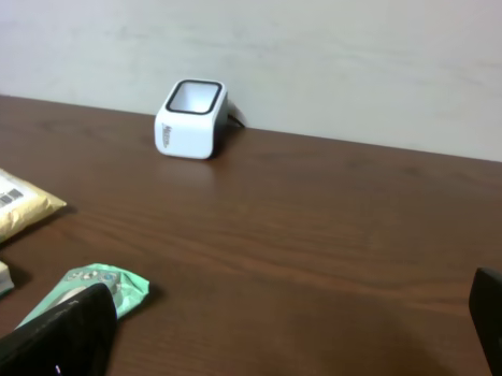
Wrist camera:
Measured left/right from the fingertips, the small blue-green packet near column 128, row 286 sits 12.5 centimeters to the left.
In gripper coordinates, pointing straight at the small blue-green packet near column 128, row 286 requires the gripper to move down.
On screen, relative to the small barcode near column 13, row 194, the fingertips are lower.
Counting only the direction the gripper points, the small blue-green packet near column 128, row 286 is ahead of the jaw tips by 14.4 centimeters.
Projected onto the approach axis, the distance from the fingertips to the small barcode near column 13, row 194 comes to 23.8 centimeters.
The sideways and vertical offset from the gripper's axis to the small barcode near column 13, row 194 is 27.5 centimeters to the left and 8.6 centimeters down.
